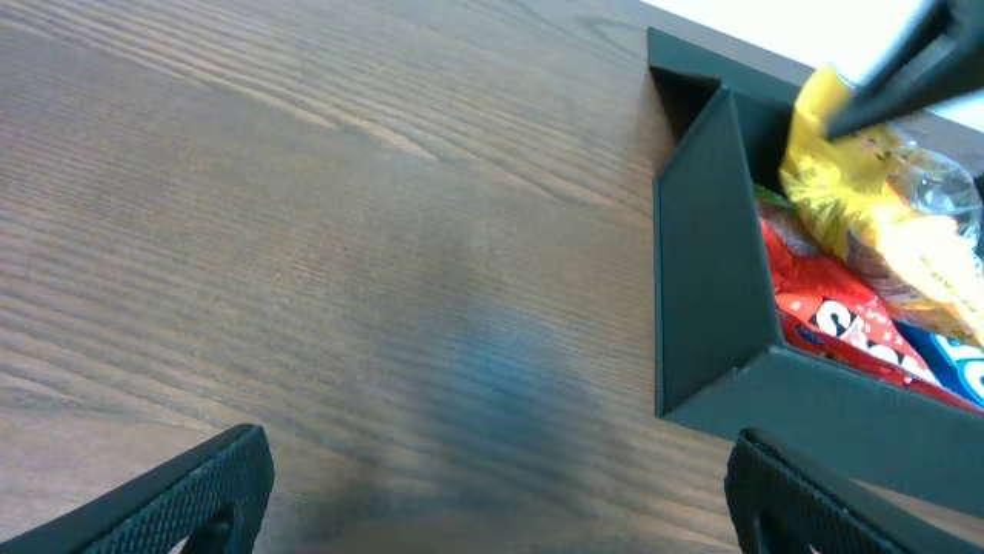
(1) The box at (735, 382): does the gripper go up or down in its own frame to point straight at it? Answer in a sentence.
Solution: Move down.
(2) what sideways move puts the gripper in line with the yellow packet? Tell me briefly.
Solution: Estimate: 19.4 centimetres right.
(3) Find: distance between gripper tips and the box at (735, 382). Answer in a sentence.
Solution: It measures 14.5 centimetres.
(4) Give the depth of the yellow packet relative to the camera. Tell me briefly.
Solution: Looks like 23.6 centimetres.
